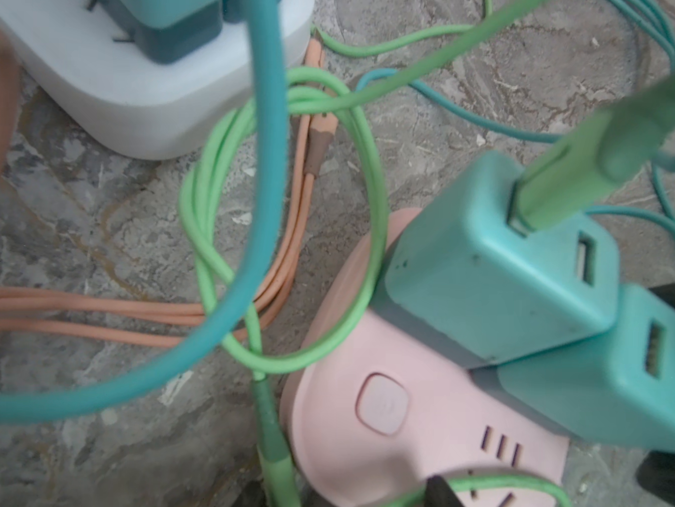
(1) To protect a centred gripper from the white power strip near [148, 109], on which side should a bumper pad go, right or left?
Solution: left
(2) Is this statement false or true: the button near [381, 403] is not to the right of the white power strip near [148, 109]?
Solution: false
